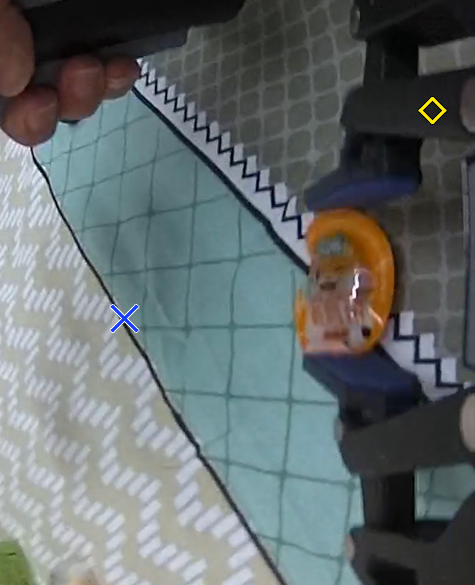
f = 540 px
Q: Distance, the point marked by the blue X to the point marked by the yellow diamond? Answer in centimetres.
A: 20.3 centimetres
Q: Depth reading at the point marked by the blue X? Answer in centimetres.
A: 25.3 centimetres
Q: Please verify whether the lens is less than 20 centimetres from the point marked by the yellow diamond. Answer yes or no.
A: yes
